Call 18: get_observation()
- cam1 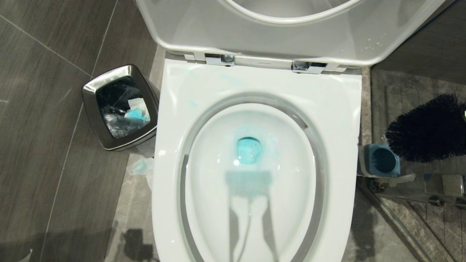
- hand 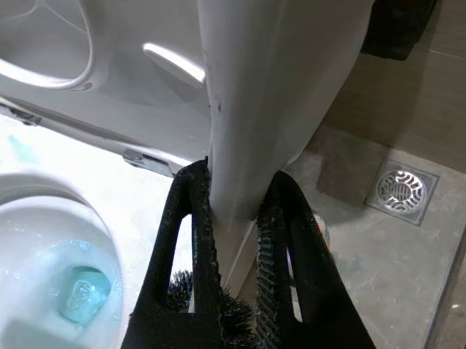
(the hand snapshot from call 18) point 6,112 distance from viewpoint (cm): 49.1
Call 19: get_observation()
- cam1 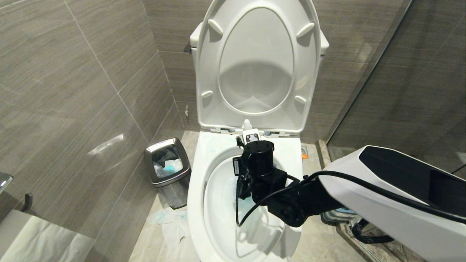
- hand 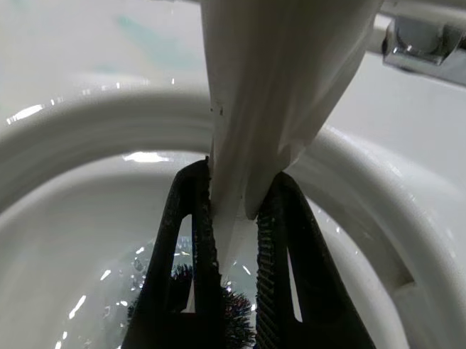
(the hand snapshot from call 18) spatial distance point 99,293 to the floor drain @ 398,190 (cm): 55.8
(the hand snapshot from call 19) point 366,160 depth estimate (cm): 23.6
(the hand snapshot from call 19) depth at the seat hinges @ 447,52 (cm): 24.6
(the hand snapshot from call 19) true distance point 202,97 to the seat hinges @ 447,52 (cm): 12.6
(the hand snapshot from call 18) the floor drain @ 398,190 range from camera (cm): 85.7
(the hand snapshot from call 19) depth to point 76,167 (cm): 26.9
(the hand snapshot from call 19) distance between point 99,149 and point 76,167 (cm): 2.0
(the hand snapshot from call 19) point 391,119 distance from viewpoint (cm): 24.5
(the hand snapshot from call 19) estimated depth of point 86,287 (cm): 32.0
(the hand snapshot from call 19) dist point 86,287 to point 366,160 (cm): 21.2
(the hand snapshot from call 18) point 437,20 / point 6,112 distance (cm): 51.5
